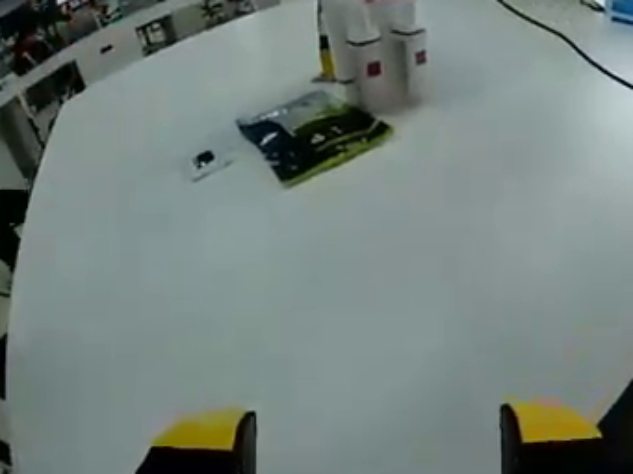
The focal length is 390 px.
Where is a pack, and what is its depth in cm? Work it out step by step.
Location: (314, 134)
Edge pixels: (262, 154), (363, 110)
Size in pixels = √((363 - 262)² + (154 - 110)²) = 110 px
Real size ≈ 11.0 cm
Distance = focal length × real size / size in pixels = 390 × 11.0 / 110 = 39.0 cm
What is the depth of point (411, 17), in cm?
34.7
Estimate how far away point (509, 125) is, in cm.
35.4
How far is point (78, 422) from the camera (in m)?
0.170
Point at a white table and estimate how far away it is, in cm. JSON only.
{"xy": [374, 263], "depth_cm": 24.7}
